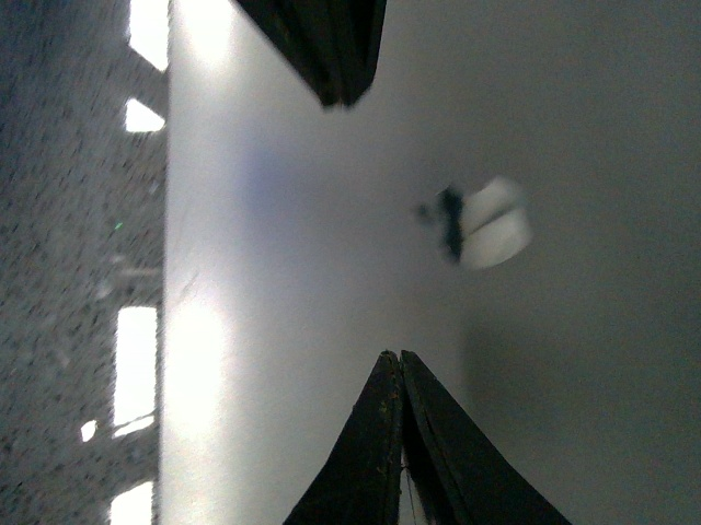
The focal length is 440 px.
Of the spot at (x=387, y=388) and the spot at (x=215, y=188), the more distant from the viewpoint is the spot at (x=215, y=188).
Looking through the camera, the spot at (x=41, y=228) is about 174mm away.
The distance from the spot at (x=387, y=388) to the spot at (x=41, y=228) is 165mm.
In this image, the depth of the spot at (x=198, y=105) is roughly 170mm.
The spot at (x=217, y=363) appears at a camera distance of 155mm.
